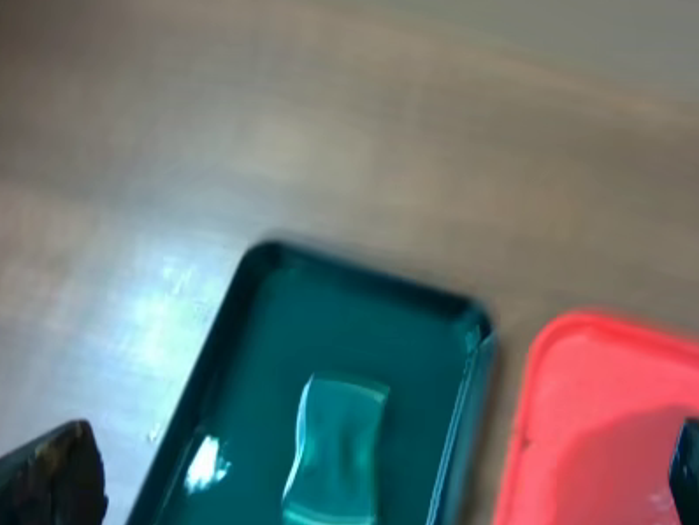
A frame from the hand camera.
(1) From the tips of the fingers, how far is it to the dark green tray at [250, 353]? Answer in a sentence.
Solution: I'd put it at 0.335 m.
